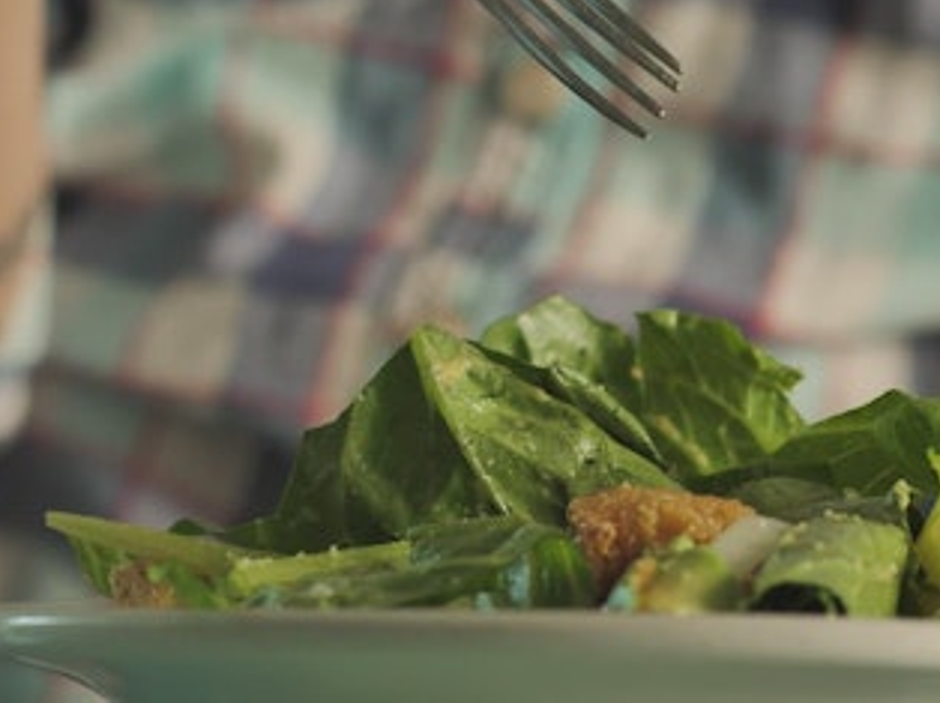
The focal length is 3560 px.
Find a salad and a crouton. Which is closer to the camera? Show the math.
Salad: pixel (678, 486), depth: about 65.2 cm
Crouton: pixel (645, 525), depth: about 56.0 cm
Comparison: 56.0 < 65.2
Closer to the camera: crouton
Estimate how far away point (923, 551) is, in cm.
57.8
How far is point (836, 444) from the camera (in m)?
0.65
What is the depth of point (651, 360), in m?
0.71
